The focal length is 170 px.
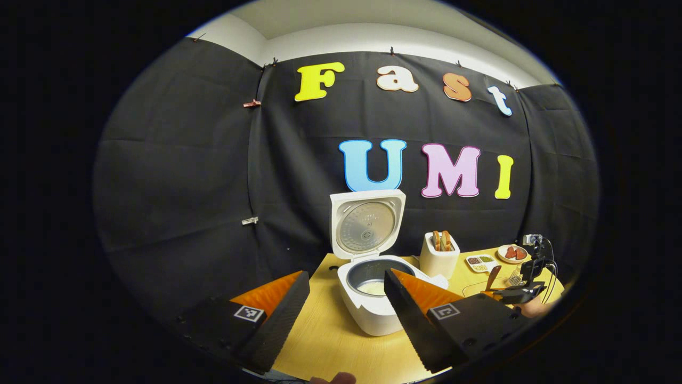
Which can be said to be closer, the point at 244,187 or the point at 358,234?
the point at 358,234

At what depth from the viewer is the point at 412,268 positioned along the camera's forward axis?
462 mm

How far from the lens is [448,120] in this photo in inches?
27.35

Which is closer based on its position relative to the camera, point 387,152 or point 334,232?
point 334,232

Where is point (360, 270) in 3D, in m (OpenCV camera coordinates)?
(0.060, 0.278, 0.510)

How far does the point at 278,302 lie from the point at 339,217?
0.38 metres

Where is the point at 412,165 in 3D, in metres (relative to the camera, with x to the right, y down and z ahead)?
(0.337, -0.168, 0.767)

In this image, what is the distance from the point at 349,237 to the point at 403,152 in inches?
21.08

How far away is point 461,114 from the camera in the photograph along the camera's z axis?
67.1 cm

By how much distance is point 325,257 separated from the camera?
846 mm

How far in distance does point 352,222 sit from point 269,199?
57.5cm

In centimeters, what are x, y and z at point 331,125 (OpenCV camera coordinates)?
(-5.7, -39.9, 78.5)

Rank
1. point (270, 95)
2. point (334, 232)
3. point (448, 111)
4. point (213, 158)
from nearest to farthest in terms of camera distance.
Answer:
point (334, 232) < point (213, 158) < point (448, 111) < point (270, 95)

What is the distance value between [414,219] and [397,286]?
0.77 meters

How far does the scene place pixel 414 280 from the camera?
11.4 cm

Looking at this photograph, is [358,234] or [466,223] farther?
[466,223]

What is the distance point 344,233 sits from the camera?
1.623 ft

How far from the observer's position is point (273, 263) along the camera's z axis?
90.3 centimetres

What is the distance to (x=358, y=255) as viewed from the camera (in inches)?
21.15

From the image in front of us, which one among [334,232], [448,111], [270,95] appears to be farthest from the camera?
[270,95]

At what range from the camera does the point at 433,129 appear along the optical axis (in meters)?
0.72

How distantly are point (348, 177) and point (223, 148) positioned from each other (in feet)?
2.12

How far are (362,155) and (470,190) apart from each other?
0.63 metres
